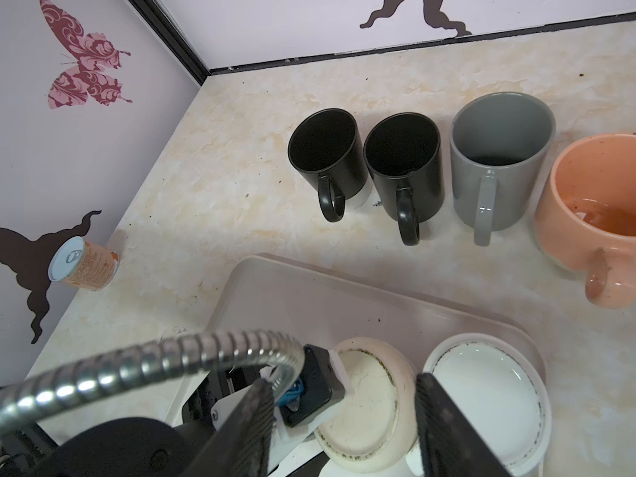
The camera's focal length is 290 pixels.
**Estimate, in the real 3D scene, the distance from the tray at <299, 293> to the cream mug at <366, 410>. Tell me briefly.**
Straight line: 19.1 cm.

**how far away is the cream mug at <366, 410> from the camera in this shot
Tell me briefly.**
Maybe 20.3 cm.

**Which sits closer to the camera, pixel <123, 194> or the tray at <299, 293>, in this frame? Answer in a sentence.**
The tray at <299, 293> is the nearer one.

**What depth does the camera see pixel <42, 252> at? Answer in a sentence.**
Its depth is about 59.3 cm.

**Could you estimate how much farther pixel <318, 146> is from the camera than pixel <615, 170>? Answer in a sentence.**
That's about 14.6 cm.

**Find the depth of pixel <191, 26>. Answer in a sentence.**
It's about 68.1 cm away.

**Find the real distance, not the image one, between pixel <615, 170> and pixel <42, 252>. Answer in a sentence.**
It's about 86.2 cm.

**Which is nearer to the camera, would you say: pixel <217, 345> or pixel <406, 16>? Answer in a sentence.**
Pixel <217, 345> is the nearer one.

